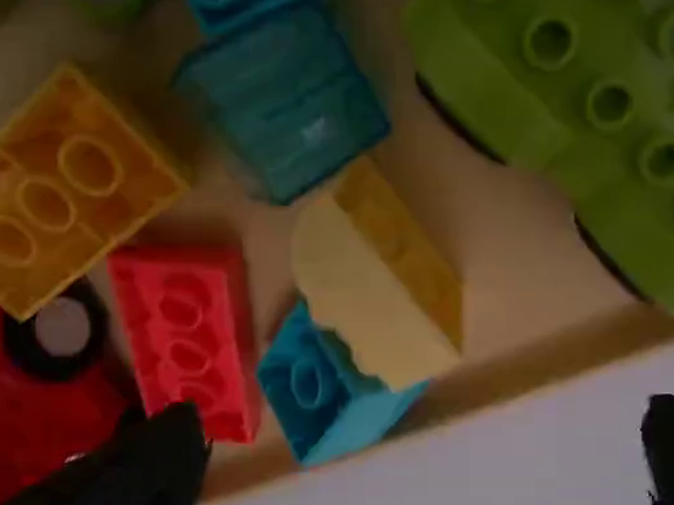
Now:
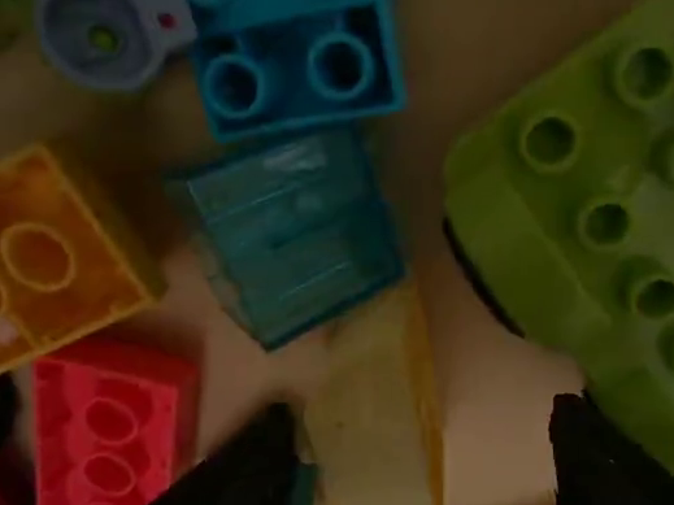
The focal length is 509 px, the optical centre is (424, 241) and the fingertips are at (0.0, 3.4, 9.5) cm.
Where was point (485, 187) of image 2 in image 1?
[436, 26]
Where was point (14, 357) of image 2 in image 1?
[90, 257]
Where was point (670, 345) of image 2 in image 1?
[631, 147]
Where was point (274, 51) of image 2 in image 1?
out of view
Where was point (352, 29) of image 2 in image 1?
out of view
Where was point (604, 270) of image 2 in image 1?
[557, 86]
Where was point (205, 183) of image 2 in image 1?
[207, 67]
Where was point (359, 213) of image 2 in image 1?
[341, 81]
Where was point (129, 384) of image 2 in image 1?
[186, 276]
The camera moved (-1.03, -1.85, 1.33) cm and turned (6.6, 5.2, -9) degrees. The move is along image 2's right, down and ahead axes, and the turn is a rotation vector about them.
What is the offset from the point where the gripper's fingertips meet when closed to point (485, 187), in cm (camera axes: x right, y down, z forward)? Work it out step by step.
Same point in image 1: (436, 26)
Lens distortion: small
Corrected for the turn = (436, 26) rotated by (-6.6, -5.2, 9) degrees = (418, 93)
Parallax in y = 93 − 187 = -94 px
Pixels from centre = 93 − 241 = -148 px
Depth = (focal length × move down − pixels from centre × move ahead) ÷ parallax = (509 × (-1.85) − (-148) × 1.33) ÷ (-94) = (-941.65 − (-196.84)) ÷ (-94) = -744.81 ÷ (-94) = 7.9 cm
Right of the camera = (x − centre x) × depth ÷ focal length = (485 − 424) × 7.9 ÷ 509 = 0.9 cm
Down from the camera = (y − centre y) × depth ÷ focal length = (187 − 241) × 7.9 ÷ 509 = -0.8 cm
From the fingertips = (right, down, depth) − fingertips = (0.9, -0.8, 7.9) − (0.0, 3.4, 9.5) = (0.9, -4.2, -1.6) cm
If I closed now, would that point be between the fingertips? no
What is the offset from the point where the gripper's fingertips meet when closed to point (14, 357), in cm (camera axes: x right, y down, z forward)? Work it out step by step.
Same point in image 1: (90, 257)
Lens distortion: small
Corrected for the turn = (90, 257) rotated by (-6.6, -5.2, 9) degrees = (15, 259)
Parallax in y = 259 − 357 = -98 px
Pixels from centre = 259 − 241 = 18 px
Depth = (focal length × move down − pixels from centre × move ahead) ÷ parallax = (509 × (-1.85) − 18 × 1.33) ÷ (-98) = (-941.65 − 23.94) ÷ (-98) = -965.59 ÷ (-98) = 9.9 cm
Right of the camera = (x − centre x) × depth ÷ focal length = (14 − 424) × 9.9 ÷ 509 = -8.0 cm
Down from the camera = (y − centre y) × depth ÷ focal length = (357 − 241) × 9.9 ÷ 509 = 2.3 cm
From the fingertips = (right, down, depth) − fingertips = (-8.0, 2.3, 9.9) − (0.0, 3.4, 9.5) = (-8.0, -1.1, 0.4) cm
If I closed now, would that point be between the fingertips? no
